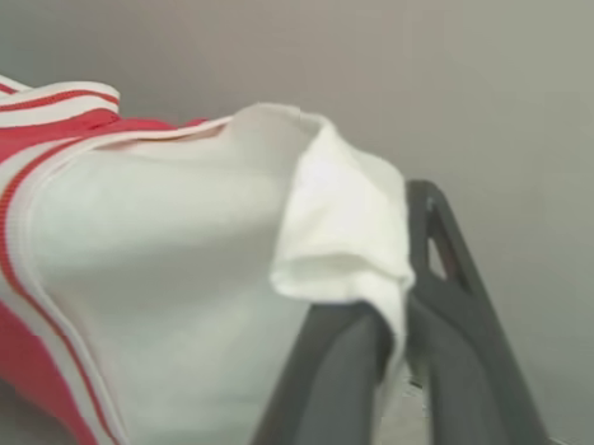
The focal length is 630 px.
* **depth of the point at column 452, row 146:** 413 millimetres
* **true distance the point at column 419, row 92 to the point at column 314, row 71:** 73 millimetres
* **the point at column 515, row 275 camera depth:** 472 millimetres
